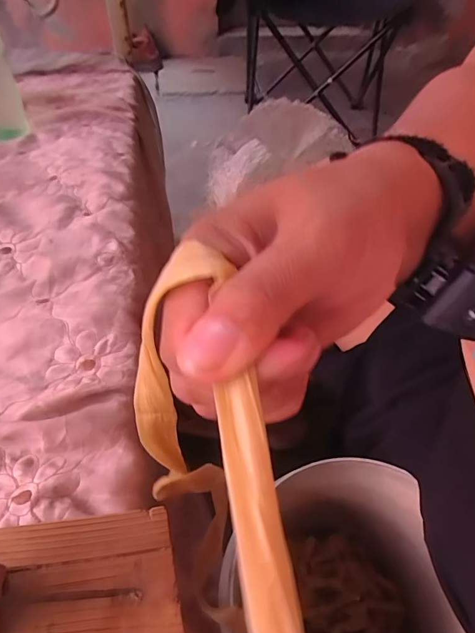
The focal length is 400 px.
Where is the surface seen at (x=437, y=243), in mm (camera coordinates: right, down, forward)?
(96, -31, 204)

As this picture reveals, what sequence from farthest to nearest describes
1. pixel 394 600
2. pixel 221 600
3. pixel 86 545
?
1. pixel 394 600
2. pixel 221 600
3. pixel 86 545

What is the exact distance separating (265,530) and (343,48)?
1671 mm

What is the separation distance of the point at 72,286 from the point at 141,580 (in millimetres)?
289

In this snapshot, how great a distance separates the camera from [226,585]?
1.058ft

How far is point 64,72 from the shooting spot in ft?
2.592

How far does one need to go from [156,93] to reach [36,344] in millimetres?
1362

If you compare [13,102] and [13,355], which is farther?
[13,102]

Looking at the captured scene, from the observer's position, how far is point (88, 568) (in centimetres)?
19.5

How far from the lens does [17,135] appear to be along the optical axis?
0.630 metres

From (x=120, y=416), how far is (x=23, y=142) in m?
0.486

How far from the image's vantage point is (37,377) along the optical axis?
324 millimetres

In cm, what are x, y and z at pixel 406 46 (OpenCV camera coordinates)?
(60.4, -92.8, 166.1)

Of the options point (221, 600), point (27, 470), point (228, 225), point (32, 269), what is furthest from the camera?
point (32, 269)

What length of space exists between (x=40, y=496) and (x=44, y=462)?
0.103 ft

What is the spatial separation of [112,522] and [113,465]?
0.061 metres

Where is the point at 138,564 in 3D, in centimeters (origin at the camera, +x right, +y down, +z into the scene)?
(-5.5, 13.7, 19.7)

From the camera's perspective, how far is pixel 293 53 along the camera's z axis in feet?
5.543

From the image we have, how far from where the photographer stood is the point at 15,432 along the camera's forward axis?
0.891 feet

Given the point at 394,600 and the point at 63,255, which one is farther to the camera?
the point at 394,600

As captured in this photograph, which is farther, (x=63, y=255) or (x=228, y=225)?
(x=63, y=255)

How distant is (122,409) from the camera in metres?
0.301

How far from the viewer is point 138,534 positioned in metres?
0.209
